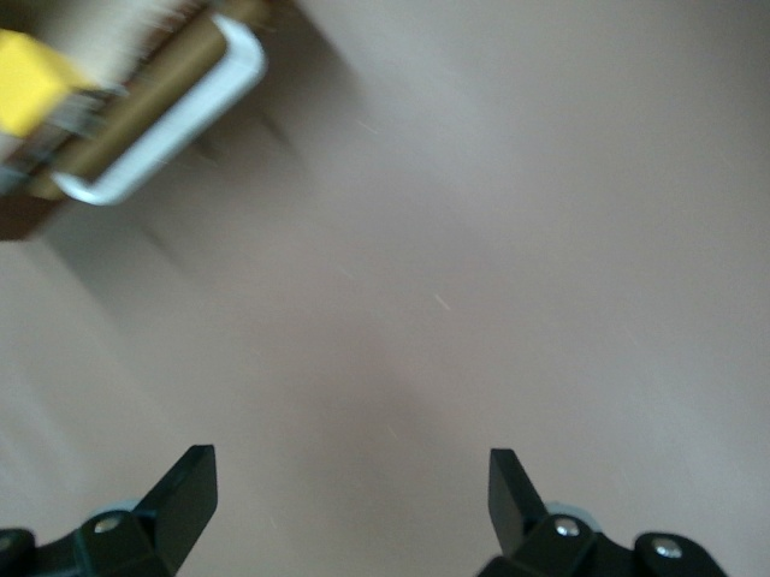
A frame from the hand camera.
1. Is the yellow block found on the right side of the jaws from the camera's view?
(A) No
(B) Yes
(A) No
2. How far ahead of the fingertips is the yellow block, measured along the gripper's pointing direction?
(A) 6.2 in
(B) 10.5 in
(A) 6.2 in
